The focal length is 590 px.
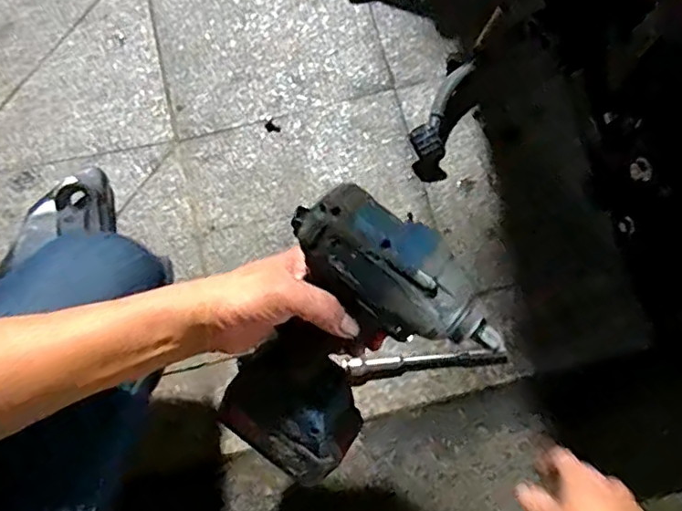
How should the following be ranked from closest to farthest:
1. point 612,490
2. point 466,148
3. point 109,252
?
point 612,490 → point 109,252 → point 466,148

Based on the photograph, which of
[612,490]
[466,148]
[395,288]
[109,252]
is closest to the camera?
[395,288]

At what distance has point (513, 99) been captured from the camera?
75.5 cm

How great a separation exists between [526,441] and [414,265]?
16.10 inches

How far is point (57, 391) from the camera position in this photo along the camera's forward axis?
38.8 centimetres

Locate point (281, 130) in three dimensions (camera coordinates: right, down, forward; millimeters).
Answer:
(-79, -168, 795)

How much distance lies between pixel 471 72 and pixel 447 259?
1.481ft

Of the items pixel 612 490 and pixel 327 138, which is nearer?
pixel 612 490

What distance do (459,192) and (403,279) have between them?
0.408 metres

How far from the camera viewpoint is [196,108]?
31.67 inches

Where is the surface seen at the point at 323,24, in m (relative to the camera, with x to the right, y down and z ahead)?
(-0.024, -0.325, 0.829)

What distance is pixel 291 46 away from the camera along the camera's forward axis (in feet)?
2.697

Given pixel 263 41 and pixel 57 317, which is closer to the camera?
pixel 57 317

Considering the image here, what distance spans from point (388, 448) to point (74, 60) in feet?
2.145

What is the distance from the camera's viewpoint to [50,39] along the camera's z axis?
2.672ft

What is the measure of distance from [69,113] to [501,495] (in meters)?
0.723

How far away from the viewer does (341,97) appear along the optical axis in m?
0.802

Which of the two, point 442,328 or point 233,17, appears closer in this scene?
point 442,328

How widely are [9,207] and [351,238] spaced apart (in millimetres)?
555

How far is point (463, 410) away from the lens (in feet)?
2.309

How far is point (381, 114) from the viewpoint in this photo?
0.791m

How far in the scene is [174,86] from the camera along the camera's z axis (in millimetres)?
811

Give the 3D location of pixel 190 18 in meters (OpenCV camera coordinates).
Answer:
(-0.211, -0.332, 0.834)
